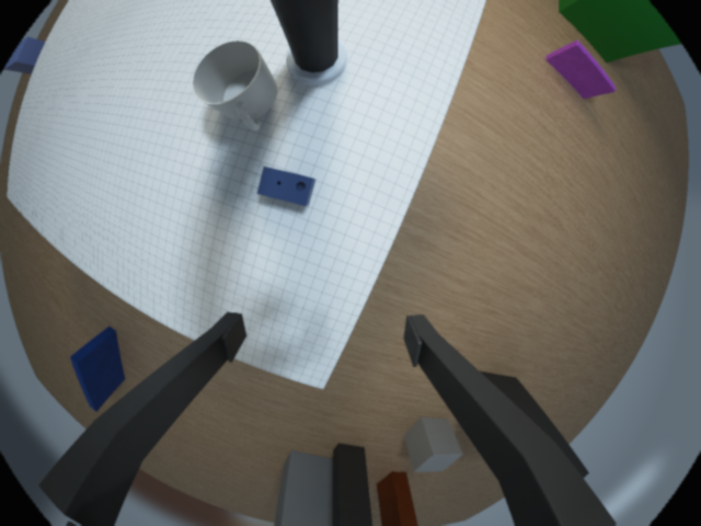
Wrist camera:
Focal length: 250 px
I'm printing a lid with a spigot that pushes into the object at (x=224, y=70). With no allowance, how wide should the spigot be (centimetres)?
~9.0 cm.
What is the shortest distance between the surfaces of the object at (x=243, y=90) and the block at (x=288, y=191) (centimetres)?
~5.1 cm.
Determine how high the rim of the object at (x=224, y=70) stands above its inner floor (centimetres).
~9.0 cm.
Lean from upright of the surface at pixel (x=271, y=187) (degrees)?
~89 deg.
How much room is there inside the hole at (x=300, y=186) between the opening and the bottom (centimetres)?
~1.2 cm.
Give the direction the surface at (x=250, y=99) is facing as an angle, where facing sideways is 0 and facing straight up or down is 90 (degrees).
~1 deg.
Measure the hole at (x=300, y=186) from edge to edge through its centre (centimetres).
~1.3 cm.
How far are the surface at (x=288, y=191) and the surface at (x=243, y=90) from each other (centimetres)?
~14.3 cm.
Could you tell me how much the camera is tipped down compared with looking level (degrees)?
~74 deg.
